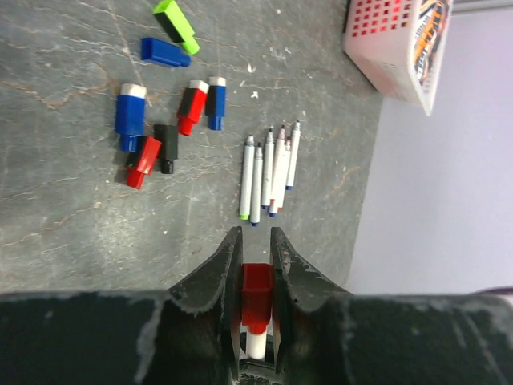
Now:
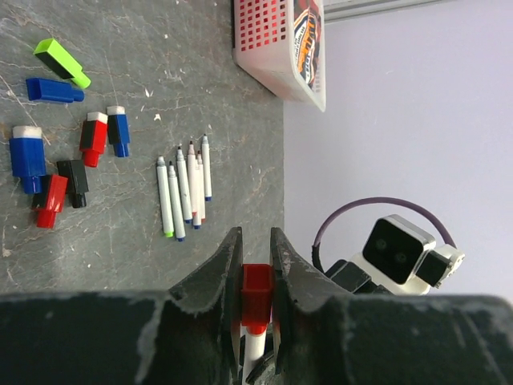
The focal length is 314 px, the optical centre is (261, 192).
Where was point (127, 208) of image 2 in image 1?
[209, 182]
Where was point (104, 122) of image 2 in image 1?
[204, 91]
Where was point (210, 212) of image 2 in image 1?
[287, 202]
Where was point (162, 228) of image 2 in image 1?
[238, 209]
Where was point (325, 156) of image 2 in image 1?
[418, 165]
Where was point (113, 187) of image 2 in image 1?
[200, 159]
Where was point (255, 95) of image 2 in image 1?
[355, 87]
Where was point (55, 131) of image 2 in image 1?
[158, 94]
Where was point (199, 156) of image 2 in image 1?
[288, 142]
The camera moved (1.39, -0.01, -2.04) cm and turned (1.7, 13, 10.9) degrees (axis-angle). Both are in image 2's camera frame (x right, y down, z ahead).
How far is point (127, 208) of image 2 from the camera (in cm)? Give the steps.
In image 1: (209, 182)
Lens distortion: small
Corrected for the turn = (209, 182) rotated by (-1.7, -13, -10.9) degrees = (132, 209)
Shift in x = 132 - 127 = 5 px, too small to triangulate
Depth by eye ≈ 27.2 cm
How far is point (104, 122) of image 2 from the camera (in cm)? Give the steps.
In image 1: (204, 91)
Lens distortion: small
Corrected for the turn = (204, 91) rotated by (-1.7, -13, -10.9) degrees = (108, 114)
Shift in y = 114 - 122 = -8 px, too small to triangulate
Depth by eye ≈ 23.4 cm
